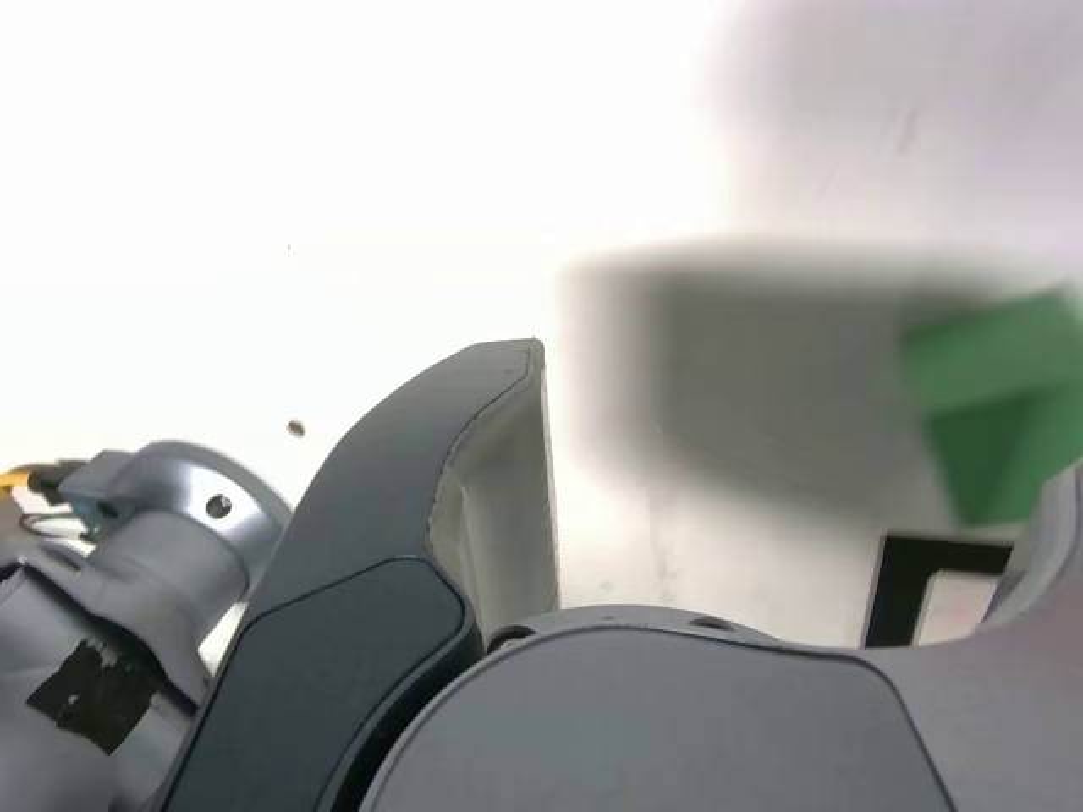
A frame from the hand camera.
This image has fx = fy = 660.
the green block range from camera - 15 centimeters
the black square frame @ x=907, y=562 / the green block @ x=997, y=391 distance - 10 centimeters
